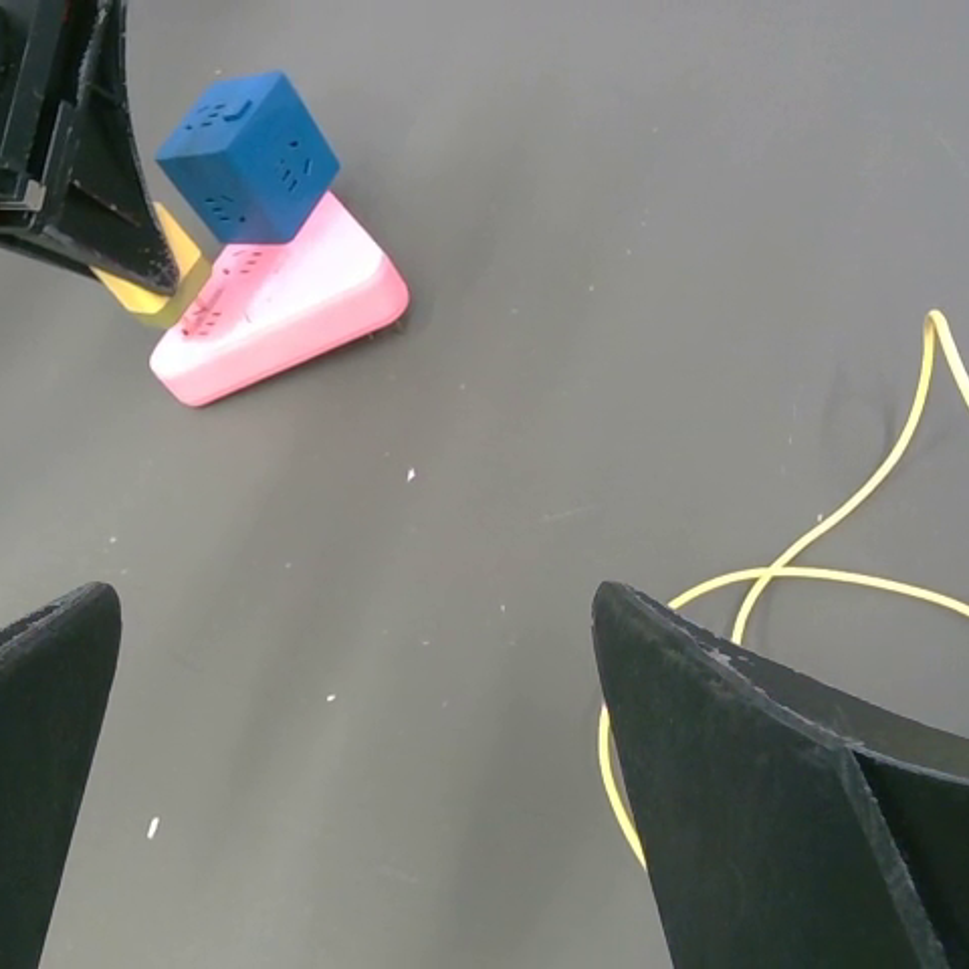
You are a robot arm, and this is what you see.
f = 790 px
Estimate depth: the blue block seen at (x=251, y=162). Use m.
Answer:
It's about 0.38 metres away.
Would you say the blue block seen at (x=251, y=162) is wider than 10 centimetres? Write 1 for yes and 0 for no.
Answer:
0
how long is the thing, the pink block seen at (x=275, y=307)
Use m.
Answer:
Roughly 0.13 metres.
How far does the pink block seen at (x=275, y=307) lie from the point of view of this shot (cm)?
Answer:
It's roughly 39 centimetres from the lens.
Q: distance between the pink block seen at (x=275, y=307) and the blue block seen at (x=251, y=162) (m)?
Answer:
About 0.07 metres apart.
